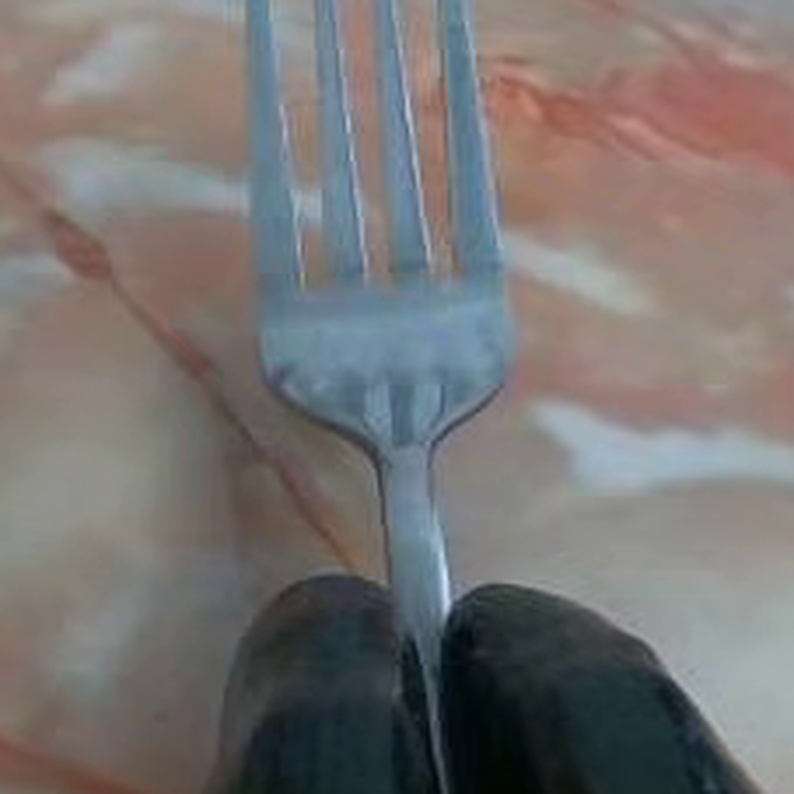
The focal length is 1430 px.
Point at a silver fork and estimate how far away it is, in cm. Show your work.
Location: (393, 358)
Edge pixels: (259, 338), (510, 320)
Apparent span = √((510 − 259)² + (338 − 320)²) = 252 px
Real span ≈ 2.5 cm
Distance = focal length × real span ÷ apparent span = 1430 × 2.5 ÷ 252 = 14.2 cm
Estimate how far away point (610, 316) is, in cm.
16.5
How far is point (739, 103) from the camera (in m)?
0.197
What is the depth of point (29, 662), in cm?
12.7
